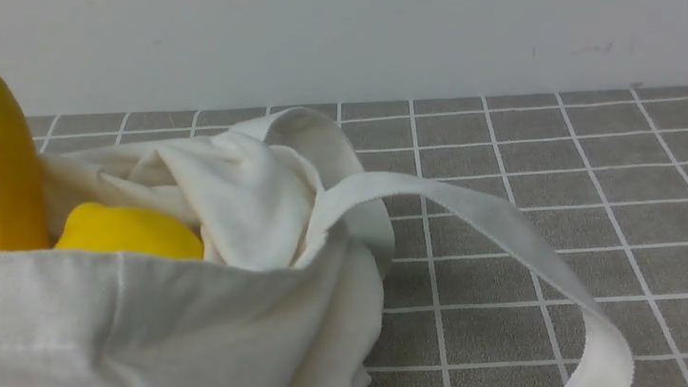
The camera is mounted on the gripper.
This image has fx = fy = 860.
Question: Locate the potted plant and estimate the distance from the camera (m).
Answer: potted plant not found

Question: How far into the scene is point (503, 110), counting from the camera? Report lengths in m.
Answer: 0.582 m

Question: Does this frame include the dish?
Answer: no

Question: Camera-to-bag @ (3, 379) range? Report lengths in m.
Answer: 0.267 m

